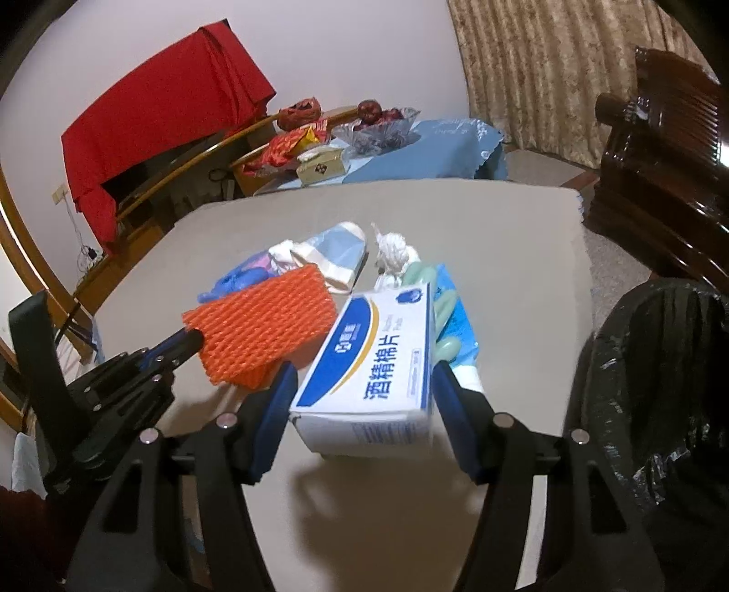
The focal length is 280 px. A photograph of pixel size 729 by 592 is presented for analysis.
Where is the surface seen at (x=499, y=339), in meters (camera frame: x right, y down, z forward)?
(0.118, 0.036, 0.226)

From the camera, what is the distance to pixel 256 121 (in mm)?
1109

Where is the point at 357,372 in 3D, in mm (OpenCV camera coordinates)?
(-3, 32, 120)

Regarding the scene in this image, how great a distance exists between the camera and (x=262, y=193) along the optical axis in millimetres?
761

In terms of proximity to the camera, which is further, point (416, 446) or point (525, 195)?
point (525, 195)

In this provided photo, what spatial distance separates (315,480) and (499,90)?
253.2 centimetres

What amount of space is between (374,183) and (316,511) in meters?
0.55

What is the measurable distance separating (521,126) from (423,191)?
2004 millimetres

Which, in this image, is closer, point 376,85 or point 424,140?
point 424,140

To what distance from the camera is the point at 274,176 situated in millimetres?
731

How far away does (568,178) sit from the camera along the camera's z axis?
4.177 feet

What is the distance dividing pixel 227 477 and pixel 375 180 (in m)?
0.59

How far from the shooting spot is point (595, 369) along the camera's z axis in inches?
5.72

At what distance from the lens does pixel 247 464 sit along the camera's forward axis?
0.06 meters

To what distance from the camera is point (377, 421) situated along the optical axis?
0.09 m

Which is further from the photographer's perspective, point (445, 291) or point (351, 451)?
point (445, 291)

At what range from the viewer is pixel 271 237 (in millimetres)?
503
